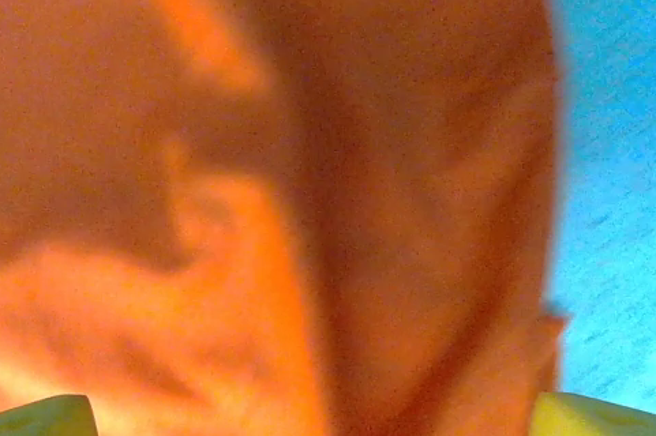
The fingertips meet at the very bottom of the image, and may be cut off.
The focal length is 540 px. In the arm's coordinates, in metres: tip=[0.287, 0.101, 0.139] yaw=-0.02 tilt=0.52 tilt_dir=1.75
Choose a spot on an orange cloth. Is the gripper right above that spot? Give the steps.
Orange cloth: at (212, 157)
Where the gripper would land: (344, 324)
Gap right in the picture ≈ -0.053 m
Gap up in the picture ≈ 0.069 m
Picture right, in the arm's axes = (cos(yaw), sin(yaw)) = (cos(-0.02), sin(-0.02)) = (1.000, -0.020)
Picture up, in the arm's axes = (-sin(yaw), cos(yaw)) = (0.020, 1.000)
Move = gap right · picture right + gap up · picture up = -0.053 · (1.000, -0.020) + 0.069 · (0.020, 1.000) = (-0.052, 0.070) m
Goal = tip + move = (0.287, 0.101) + (-0.052, 0.070) = (0.235, 0.171) m
Length of the move = √((-0.052)² + 0.070²) = 0.087 m
Lined up (within 0.02 m)? 0.087 ≥ 0.02, so no
